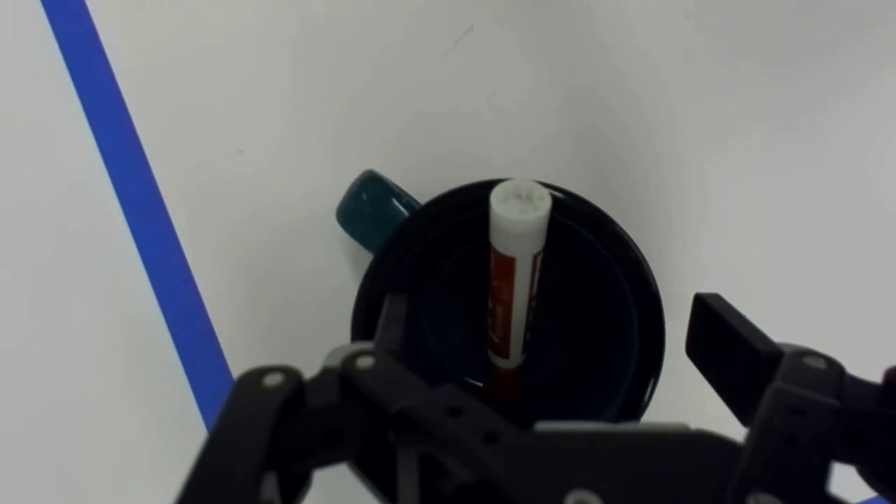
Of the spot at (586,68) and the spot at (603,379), the spot at (586,68) is lower.
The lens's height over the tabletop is 26 cm.
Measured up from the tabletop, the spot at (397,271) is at 7 cm.
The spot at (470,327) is 5 cm above the tabletop.
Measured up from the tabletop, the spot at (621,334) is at 6 cm.
